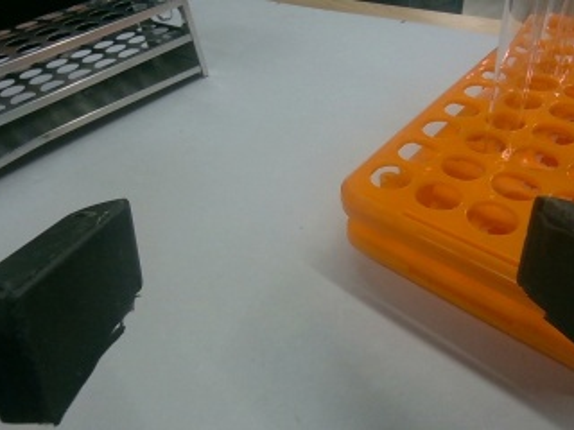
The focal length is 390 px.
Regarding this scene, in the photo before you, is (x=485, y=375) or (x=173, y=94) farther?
(x=173, y=94)

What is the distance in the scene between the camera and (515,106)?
0.192 m

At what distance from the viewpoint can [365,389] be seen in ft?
0.501

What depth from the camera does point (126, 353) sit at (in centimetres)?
18.0

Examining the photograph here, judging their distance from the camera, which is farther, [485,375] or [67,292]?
[485,375]

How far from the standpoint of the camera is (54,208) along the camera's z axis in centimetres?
26.8

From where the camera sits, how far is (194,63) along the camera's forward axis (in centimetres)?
38.2

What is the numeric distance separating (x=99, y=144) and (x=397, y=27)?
0.326 meters

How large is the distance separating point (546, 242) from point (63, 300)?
8.9cm

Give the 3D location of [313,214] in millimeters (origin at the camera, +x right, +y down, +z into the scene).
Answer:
(16, -1, 229)

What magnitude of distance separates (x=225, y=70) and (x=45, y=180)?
7.70 inches

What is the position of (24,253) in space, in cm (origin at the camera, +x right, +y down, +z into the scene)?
(-4.4, 0.6, 6.7)

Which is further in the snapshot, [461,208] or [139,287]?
[461,208]

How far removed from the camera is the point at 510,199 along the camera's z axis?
0.153m

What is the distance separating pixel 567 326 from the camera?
0.074 meters

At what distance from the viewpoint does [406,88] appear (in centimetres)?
32.2

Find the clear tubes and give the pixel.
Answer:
[531, 54]

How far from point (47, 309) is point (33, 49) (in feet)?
1.009
